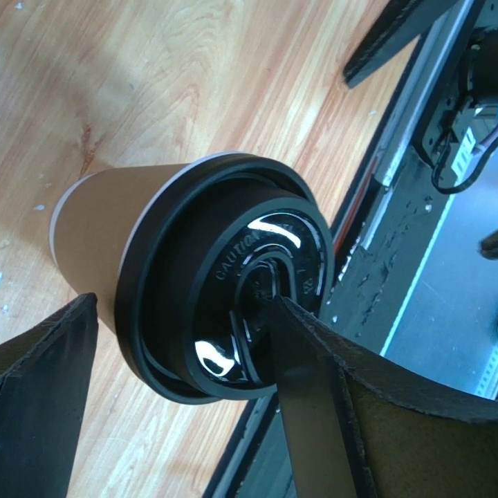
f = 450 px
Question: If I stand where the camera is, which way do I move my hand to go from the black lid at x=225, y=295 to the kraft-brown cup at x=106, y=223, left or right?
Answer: left

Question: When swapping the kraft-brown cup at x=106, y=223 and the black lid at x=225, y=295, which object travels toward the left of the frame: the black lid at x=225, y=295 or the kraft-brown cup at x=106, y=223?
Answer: the black lid

